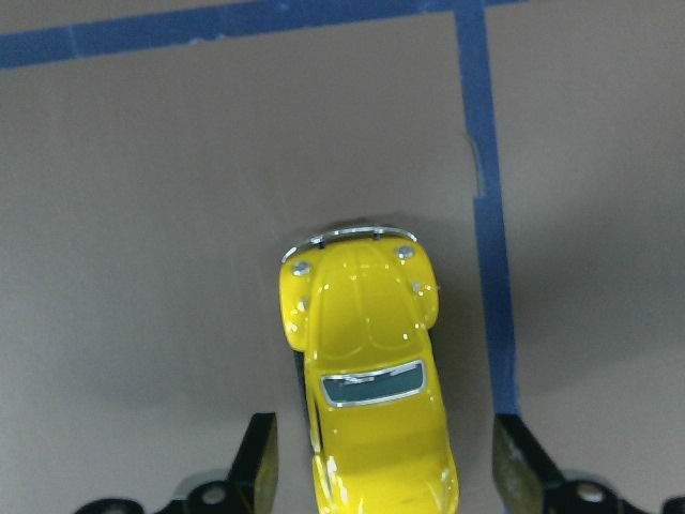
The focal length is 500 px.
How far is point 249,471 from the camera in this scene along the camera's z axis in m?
0.118

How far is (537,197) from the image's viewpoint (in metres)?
0.170

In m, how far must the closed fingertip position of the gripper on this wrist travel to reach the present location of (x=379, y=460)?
0.022

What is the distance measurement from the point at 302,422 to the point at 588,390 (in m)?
0.105

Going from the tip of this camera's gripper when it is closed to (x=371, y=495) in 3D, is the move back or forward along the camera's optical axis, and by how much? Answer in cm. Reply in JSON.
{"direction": "back", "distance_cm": 2.2}

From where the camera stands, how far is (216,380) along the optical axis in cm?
17.1

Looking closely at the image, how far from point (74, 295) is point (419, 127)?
0.412 ft

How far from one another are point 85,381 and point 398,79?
145mm

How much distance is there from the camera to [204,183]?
0.160 meters

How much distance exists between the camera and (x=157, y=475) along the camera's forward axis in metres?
0.175

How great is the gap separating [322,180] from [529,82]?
7.5 centimetres

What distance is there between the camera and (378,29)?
15.7cm

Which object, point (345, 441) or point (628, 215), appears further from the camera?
point (628, 215)

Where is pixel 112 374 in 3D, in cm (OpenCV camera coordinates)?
(-7.9, 3.9, 16.8)

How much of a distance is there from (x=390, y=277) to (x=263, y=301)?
0.157ft

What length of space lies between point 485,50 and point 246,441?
0.458ft

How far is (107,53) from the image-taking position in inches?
5.99

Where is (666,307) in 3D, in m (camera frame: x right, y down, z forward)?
(0.116, 0.018, 0.180)

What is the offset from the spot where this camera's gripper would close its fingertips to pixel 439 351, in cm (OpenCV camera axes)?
(2.1, -2.5, 1.5)

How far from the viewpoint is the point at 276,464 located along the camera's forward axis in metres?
0.152

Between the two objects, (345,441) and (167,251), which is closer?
(345,441)

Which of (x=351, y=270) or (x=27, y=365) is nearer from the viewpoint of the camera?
(x=351, y=270)

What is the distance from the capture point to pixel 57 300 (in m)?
0.163

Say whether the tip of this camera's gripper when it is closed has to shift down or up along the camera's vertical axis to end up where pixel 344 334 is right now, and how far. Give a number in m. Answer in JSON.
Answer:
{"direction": "up", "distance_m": 0.036}

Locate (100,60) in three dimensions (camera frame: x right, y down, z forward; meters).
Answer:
(-0.075, -0.061, 0.152)
